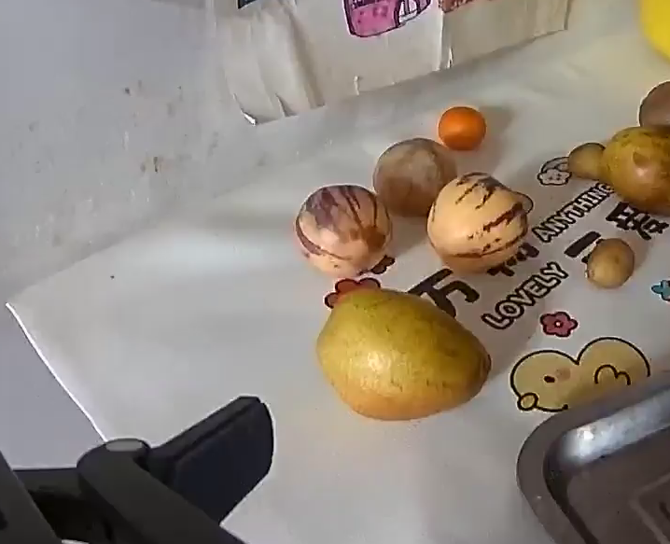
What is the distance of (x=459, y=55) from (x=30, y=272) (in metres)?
0.355

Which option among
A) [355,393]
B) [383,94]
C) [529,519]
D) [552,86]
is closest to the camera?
[529,519]

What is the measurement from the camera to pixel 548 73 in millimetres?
588

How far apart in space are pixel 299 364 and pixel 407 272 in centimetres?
8.8

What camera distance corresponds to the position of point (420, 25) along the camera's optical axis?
485 millimetres

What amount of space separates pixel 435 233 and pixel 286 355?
0.101 meters

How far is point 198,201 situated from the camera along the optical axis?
1.439ft

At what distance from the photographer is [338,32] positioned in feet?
1.463

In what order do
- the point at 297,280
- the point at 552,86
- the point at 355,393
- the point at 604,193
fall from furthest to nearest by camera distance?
the point at 552,86
the point at 604,193
the point at 297,280
the point at 355,393

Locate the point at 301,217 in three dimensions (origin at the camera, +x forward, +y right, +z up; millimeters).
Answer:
(362, -18, 28)

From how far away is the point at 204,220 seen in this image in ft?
1.389

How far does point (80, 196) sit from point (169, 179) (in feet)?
0.199

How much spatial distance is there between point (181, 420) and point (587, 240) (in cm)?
25.3

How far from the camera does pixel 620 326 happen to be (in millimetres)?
336

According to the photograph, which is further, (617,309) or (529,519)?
(617,309)

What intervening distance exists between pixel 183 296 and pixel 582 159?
0.888 ft

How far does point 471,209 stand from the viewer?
1.149 feet

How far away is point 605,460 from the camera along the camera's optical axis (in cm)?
27.0

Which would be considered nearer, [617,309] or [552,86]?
[617,309]

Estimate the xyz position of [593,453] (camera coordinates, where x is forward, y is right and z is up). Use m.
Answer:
(0.272, 0.107, -0.078)

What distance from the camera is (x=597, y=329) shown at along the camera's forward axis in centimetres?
33.4

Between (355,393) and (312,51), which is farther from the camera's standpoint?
(312,51)

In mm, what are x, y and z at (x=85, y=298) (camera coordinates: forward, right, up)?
(373, -142, -16)
